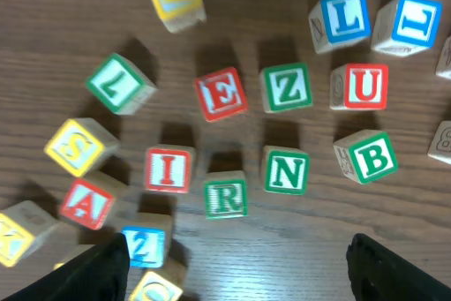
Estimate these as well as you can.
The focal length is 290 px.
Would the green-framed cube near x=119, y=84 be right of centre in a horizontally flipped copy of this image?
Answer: yes
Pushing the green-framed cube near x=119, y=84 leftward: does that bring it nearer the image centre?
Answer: no
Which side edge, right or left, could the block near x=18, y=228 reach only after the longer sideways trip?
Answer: right
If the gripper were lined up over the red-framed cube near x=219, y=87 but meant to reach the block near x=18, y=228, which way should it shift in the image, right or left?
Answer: left
